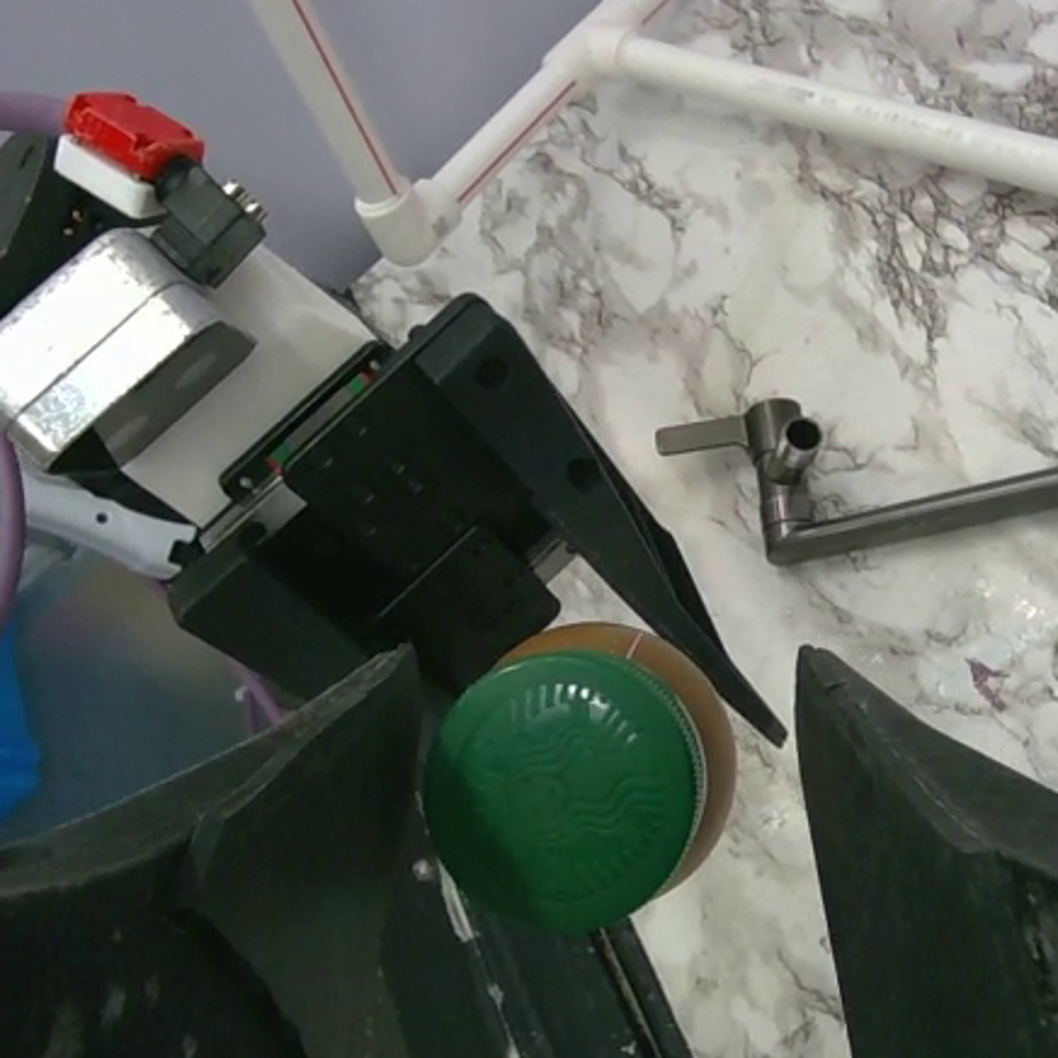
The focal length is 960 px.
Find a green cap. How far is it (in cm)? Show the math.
Location: (566, 763)
Edges: (520, 917), (608, 655)
Size in pixels = √((608 − 520)² + (917 − 655)²) = 276 px
True size ≈ 3.9 cm
Depth = focal length × true size / size in pixels = 960 × 3.9 / 276 = 13.6 cm
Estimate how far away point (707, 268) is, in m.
0.583
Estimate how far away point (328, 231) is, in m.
0.726
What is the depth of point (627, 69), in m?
0.589
